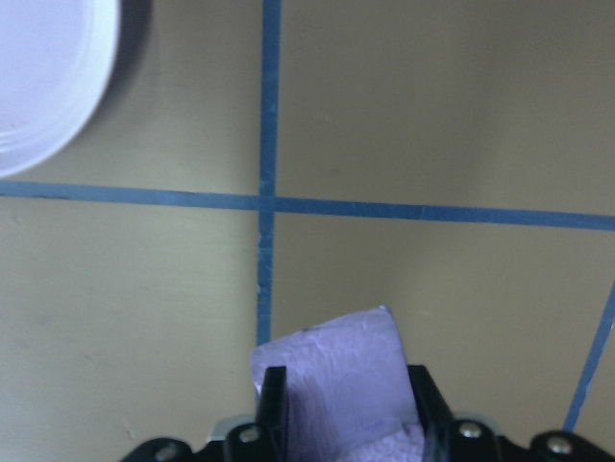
Prompt: Please compare the purple block seen at (336, 380) and the point at (117, 104) and say which is nearer to the camera.
Response: purple block seen at (336, 380)

Prompt: Let me check the distance from the purple block seen at (336, 380) to the point at (117, 104). (Unit: cm) Leave out the unit.
Response: 19.9

Prompt: What is the distance between the camera and the lavender plate seen at (43, 81), in cm? Leave out the unit.
Response: 24.4

Prompt: How far back from the lens is the point at (208, 156), in cm? Leave out the unit.
Response: 26.5

